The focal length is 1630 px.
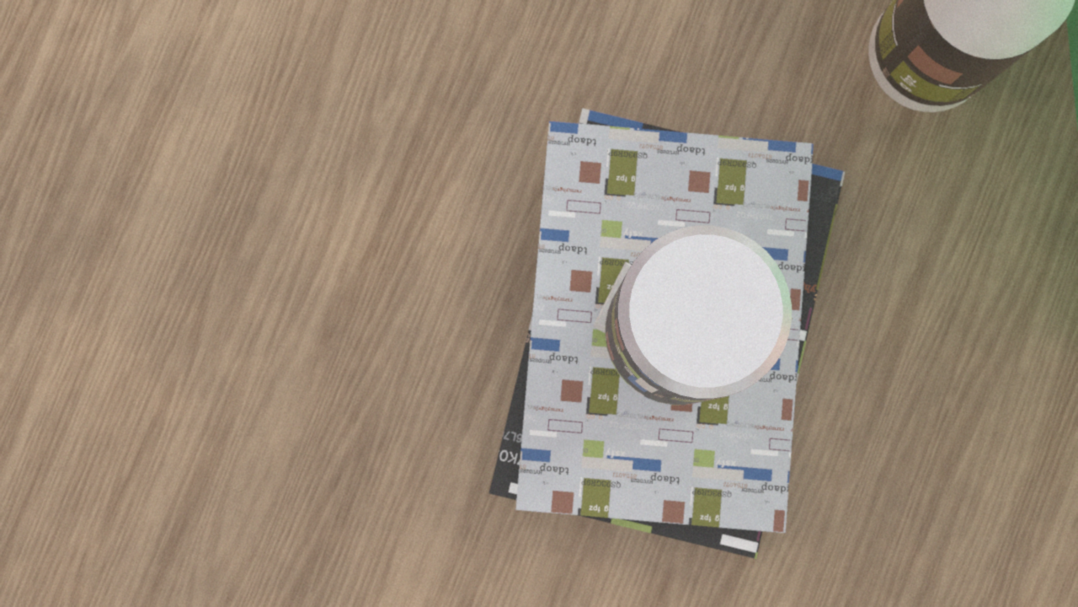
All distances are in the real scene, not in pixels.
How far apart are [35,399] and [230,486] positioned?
10.5 centimetres

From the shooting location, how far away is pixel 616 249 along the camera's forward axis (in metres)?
0.772

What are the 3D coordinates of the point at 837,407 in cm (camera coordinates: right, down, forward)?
(14.6, 5.1, 80.0)

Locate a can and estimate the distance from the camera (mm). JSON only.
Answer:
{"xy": [698, 316], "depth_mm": 616}

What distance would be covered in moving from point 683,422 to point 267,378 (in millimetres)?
204

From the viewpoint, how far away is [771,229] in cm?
77.3

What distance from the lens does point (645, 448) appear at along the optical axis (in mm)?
764

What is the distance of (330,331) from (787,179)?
9.18 inches

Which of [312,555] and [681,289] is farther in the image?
[312,555]

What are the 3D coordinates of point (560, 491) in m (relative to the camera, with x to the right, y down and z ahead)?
(0.010, 0.087, 0.763)

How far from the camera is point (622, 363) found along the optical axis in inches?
26.60

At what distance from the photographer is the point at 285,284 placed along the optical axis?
2.636ft

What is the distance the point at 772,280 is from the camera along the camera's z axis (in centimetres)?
61.7

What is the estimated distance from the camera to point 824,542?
2.605 feet

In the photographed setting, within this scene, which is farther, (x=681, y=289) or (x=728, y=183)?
(x=728, y=183)

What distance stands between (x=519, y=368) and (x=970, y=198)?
240mm

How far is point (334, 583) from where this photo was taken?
0.792 m
